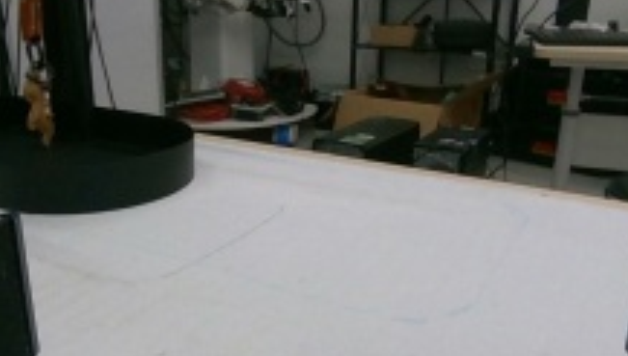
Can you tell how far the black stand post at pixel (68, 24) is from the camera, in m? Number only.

0.50

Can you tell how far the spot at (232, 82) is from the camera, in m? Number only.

3.06

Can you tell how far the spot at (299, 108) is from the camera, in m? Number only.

3.24

